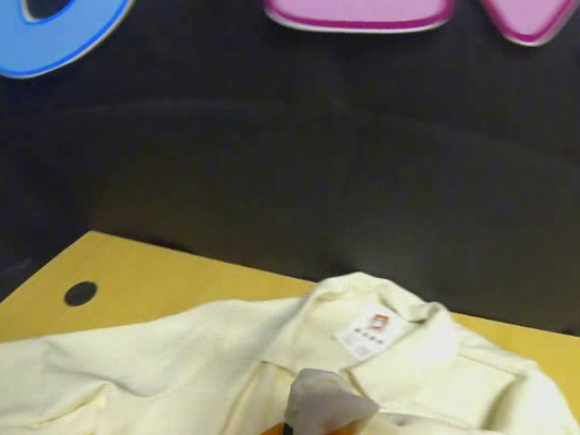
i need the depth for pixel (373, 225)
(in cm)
32.7
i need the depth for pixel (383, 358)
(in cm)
30.8
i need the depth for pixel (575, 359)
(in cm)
27.7
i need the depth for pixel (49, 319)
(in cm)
38.6
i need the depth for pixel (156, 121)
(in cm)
31.8
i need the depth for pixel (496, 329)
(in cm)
34.0
